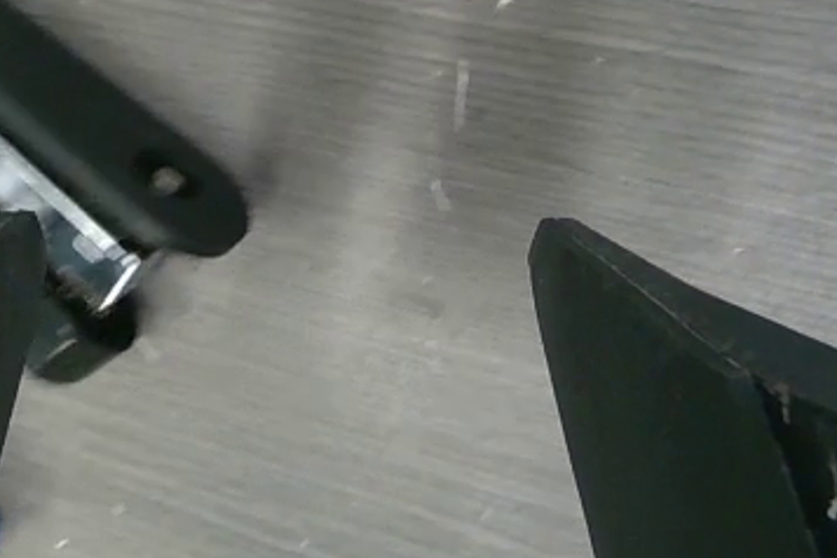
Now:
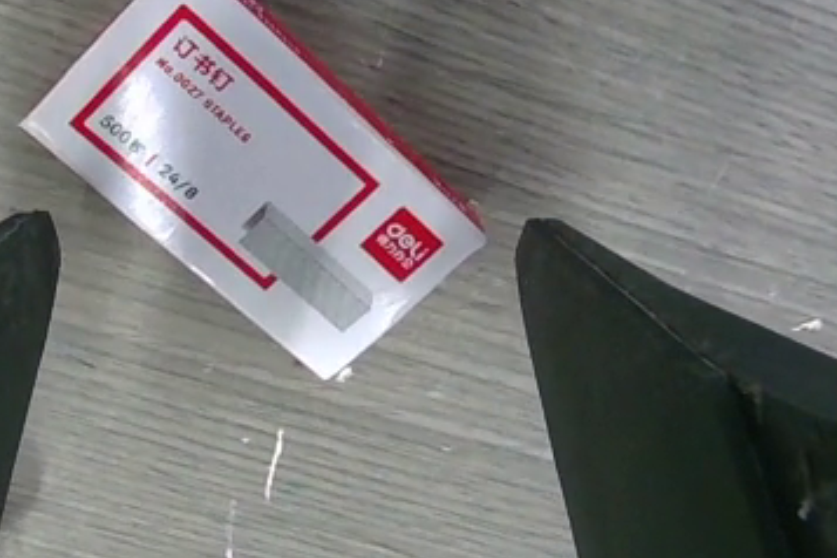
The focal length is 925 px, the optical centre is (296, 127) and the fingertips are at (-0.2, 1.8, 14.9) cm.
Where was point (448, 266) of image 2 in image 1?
out of view
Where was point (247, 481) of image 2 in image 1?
[442, 112]
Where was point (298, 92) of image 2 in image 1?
out of view
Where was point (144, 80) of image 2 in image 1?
out of view
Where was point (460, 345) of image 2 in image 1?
out of view
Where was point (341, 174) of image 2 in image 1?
out of view
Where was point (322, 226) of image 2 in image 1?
out of view
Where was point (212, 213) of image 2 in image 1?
out of view
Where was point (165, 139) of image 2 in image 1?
out of view
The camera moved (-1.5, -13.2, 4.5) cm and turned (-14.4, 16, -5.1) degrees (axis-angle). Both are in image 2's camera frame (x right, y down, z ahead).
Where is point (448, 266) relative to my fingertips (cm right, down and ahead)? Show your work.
In image 1: out of view, so can't triangulate
Depth by eye ≈ 15.3 cm
Right of the camera = (x − centre x) × depth / focal length = (448 − 296) × 15.3 / 925 = 2.5 cm
Down from the camera = (y − centre y) × depth / focal length = (266 − 127) × 15.3 / 925 = 2.3 cm
Offset = (right, down, depth) − fingertips = (2.5, 2.3, 15.3) − (-0.2, 1.8, 14.9) = (2.7, 0.5, 0.4) cm
Is that point where the fingertips would close? maybe
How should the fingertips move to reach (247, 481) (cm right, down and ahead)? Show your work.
In image 1: (442, 112)
Lens distortion: small
Without the rotation = (442, 112) rotated by (14.4, -16, 5.1) degrees = (193, -125)
Parallax in y = -125 − 481 = -606 px
Pixels from centre = -125 − 127 = -252 px
Depth = (focal length × move down − pixels from centre × move ahead) / parallax = (925 × (-13.2) − (-252) × 4.5) / (-606) = (-12210 − (-1134)) / (-606) = -11076 / (-606) = 18.3 cm
Right of the camera = (x − centre x) × depth / focal length = (247 − 296) × 18.3 / 925 = -1.0 cm
Down from the camera = (y − centre y) × depth / focal length = (481 − 127) × 18.3 / 925 = 7.0 cm
Offset = (right, down, depth) − fingertips = (-1.0, 7.0, 18.3) − (-0.2, 1.8, 14.9) = (-0.8, 5.2, 3.4) cm
Is that point where the fingertips would close? no
